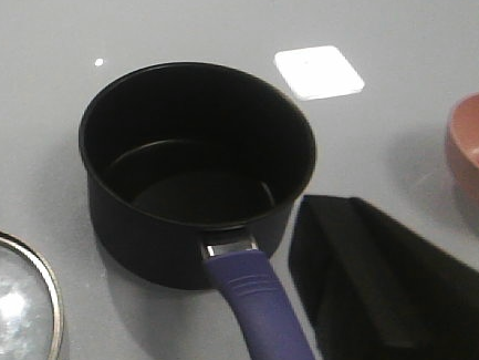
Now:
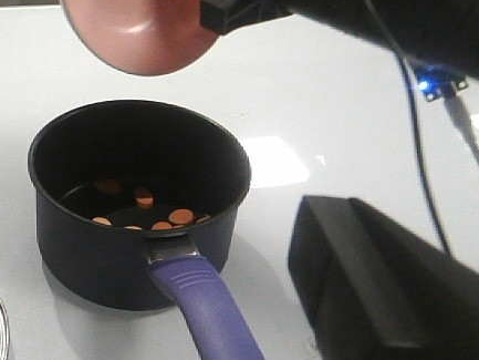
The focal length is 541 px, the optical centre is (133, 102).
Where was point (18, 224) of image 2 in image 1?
[69, 189]
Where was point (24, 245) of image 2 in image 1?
[76, 212]
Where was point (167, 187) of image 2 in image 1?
[222, 151]
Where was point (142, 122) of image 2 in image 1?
[196, 85]
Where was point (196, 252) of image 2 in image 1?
[254, 245]
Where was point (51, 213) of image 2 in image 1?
[102, 196]
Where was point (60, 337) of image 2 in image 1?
[113, 314]
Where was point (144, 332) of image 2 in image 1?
[197, 312]
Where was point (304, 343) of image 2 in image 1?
hidden
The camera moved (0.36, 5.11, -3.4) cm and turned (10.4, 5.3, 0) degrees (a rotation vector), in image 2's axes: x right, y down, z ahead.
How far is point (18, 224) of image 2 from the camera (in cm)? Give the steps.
Same point in image 1: (69, 189)
Lens distortion: small
Without the rotation = (69, 189) rotated by (-10.4, -5.3, 0) degrees = (13, 296)
Disparity in y = 296 - 224 = 72 px
Pixels from centre = 296 - 102 = 194 px
Depth = (focal length · move down - pixels from centre · move ahead) / disparity = (541 · 5.11 - 194 · (-3.4)) / 72 = (2764.51 - (-659.6)) / 72 = 3424.11 / 72 = 47.6 cm
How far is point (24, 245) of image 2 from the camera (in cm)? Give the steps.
Same point in image 1: (76, 212)
Lens distortion: small
Without the rotation = (76, 212) rotated by (-10.4, -5.3, 0) degrees = (20, 322)
Disparity in y = 322 - 245 = 77 px
Pixels from centre = 322 - 102 = 220 px
Depth = (focal length · move down - pixels from centre · move ahead) / disparity = (541 · 5.11 - 220 · (-3.4)) / 77 = (2764.51 - (-748)) / 77 = 3512.51 / 77 = 45.6 cm
